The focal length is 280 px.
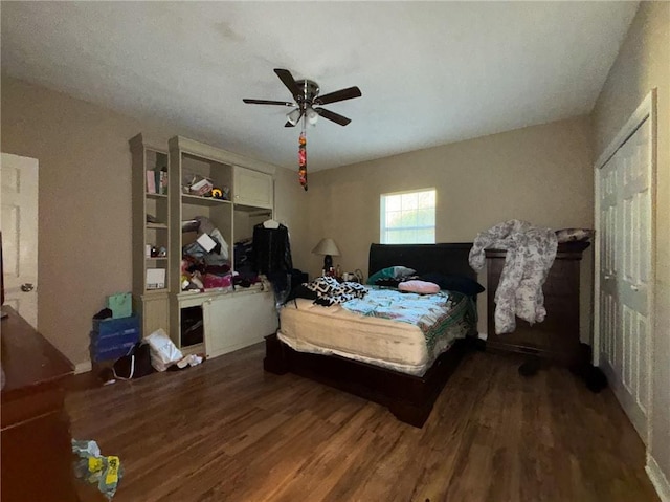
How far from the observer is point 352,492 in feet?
4.74

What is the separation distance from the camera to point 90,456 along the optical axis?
39.6 inches

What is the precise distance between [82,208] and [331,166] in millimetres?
3444

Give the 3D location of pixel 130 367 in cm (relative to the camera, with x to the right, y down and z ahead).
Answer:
(-197, 112, 271)

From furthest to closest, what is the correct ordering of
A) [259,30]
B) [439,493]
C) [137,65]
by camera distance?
[137,65]
[259,30]
[439,493]

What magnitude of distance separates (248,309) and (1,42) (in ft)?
10.2

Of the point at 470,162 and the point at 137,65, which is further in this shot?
the point at 470,162

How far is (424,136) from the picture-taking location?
367cm

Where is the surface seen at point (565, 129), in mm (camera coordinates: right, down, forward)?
(2606, -1371, 3180)

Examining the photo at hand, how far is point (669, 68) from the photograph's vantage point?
1389 millimetres

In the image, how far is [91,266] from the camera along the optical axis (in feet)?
9.39

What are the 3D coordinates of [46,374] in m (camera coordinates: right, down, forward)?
(-0.64, 0.27, 0.62)

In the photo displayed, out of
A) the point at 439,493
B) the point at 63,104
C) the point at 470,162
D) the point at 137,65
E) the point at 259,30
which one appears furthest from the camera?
the point at 470,162

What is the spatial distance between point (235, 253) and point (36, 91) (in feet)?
7.92

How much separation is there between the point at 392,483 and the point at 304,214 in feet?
14.5

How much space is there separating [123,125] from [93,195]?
832 millimetres

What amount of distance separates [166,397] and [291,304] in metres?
1.27

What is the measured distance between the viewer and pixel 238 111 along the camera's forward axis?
299cm

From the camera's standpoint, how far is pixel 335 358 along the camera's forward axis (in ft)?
7.86

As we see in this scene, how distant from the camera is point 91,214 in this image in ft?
9.39

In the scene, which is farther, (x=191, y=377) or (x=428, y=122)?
(x=428, y=122)

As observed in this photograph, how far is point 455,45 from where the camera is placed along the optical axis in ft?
6.64

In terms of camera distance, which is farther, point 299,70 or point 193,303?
point 193,303
